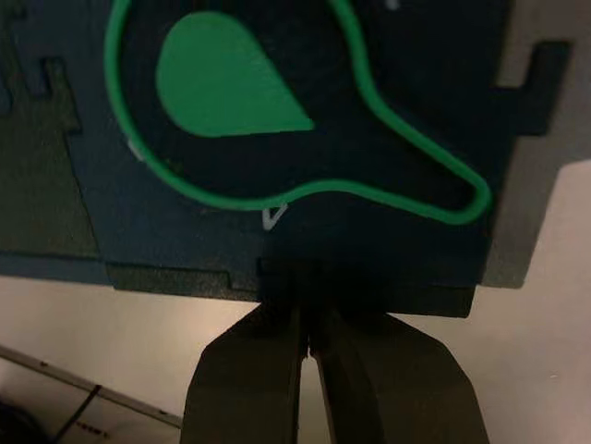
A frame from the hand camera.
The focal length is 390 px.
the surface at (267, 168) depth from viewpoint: 90 millimetres
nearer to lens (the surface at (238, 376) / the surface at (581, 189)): the surface at (238, 376)
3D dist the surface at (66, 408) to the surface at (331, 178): 508 millimetres
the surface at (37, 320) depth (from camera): 263 millimetres
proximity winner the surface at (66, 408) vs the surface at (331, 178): the surface at (331, 178)
